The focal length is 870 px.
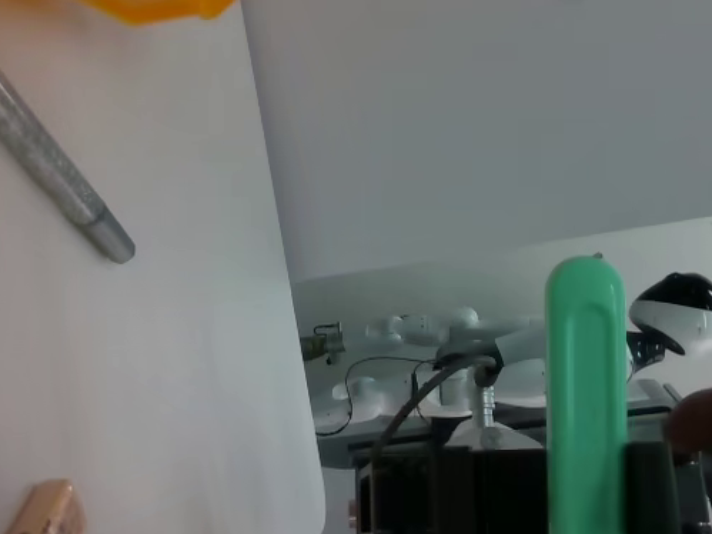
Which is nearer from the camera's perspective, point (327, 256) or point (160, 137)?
point (160, 137)

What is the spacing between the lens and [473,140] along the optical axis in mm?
702

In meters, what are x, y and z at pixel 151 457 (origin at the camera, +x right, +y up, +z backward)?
(-0.092, -0.086, -0.399)

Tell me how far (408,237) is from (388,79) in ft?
0.428

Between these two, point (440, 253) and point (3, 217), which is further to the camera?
point (440, 253)

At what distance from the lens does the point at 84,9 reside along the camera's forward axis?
0.404m

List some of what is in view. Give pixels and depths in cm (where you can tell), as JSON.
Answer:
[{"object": "eraser", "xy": [43, 531], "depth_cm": 28.2}, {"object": "knife", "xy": [588, 363]}, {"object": "slim grey stick", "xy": [46, 163], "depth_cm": 32.7}]

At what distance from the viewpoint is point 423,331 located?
7.484 ft

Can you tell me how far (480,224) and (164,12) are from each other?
39.4cm

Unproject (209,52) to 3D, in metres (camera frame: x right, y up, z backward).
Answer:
(-0.099, 0.146, -0.589)

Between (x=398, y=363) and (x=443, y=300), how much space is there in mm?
673

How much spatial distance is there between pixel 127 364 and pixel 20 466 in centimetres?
9.5

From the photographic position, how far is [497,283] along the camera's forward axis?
2.496m

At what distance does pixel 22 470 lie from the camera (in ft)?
0.978

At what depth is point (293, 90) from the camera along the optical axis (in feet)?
2.339

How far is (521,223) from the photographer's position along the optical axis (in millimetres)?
708

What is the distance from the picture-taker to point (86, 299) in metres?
0.361

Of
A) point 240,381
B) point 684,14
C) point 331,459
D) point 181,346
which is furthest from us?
point 331,459
